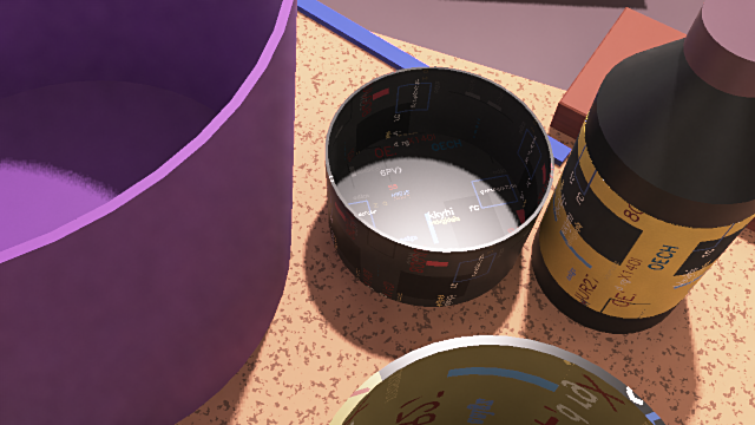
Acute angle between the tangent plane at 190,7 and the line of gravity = 3°
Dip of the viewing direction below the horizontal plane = 57°
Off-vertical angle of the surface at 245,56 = 3°
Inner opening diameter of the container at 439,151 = 8.4 cm
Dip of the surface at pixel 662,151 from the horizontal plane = 55°
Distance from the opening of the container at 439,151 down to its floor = 4.0 cm
